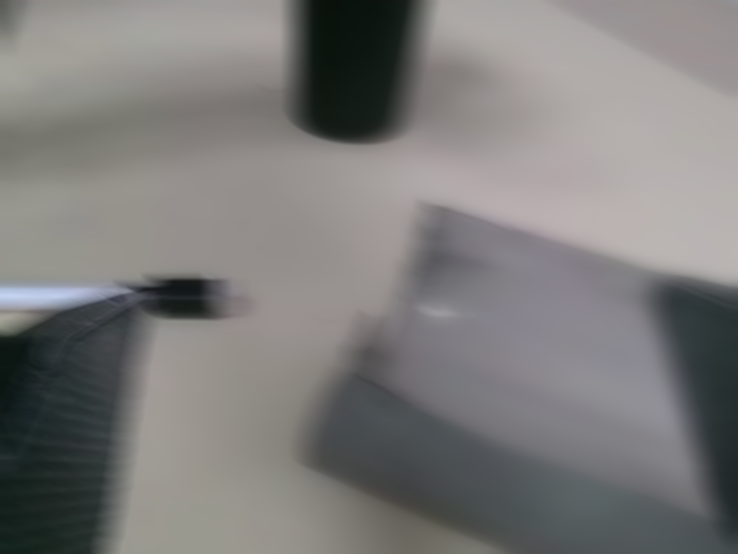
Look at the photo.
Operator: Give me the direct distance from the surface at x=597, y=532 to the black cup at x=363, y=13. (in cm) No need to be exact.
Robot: 25 centimeters
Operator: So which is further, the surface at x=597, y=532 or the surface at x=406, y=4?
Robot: the surface at x=406, y=4
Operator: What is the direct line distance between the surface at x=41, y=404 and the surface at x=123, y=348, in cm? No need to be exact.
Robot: 3 centimeters
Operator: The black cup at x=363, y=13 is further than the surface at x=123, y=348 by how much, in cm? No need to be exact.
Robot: 26 centimeters
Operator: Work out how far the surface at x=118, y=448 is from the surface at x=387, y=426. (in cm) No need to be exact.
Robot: 13 centimeters
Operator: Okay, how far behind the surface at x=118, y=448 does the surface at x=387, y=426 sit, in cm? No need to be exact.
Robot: 12 centimeters
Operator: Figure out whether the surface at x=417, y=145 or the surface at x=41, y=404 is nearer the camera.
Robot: the surface at x=41, y=404
